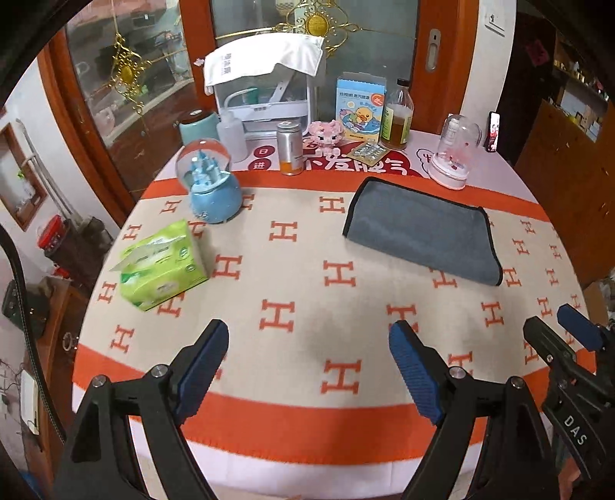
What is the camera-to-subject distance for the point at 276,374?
0.269 m

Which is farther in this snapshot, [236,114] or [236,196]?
[236,114]

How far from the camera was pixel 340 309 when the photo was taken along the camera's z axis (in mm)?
316

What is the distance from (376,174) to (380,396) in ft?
1.427

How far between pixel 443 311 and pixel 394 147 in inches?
17.74

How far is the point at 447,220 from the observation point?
394 millimetres

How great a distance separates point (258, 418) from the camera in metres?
0.236

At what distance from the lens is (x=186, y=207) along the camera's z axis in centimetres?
44.7

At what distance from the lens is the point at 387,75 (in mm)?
570

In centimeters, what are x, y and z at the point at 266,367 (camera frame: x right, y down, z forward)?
(-4.9, 13.4, 27.4)

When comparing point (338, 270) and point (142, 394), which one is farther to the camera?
point (338, 270)

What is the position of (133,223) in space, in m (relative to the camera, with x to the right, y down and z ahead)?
(-0.397, -0.086, 0.435)

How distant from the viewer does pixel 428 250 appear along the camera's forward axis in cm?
34.5

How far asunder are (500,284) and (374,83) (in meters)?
0.526

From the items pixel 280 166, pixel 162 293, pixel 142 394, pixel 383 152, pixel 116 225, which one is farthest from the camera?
pixel 116 225

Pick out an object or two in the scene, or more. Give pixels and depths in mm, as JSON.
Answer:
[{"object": "gray towel", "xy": [423, 230], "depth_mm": 379}, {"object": "blue snow globe", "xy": [213, 188], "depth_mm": 363}, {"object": "green tissue pack", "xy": [161, 265], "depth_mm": 293}, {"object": "round table", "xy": [292, 430], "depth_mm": 228}]

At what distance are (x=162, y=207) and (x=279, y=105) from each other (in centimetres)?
37.2

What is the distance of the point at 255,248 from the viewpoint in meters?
0.378
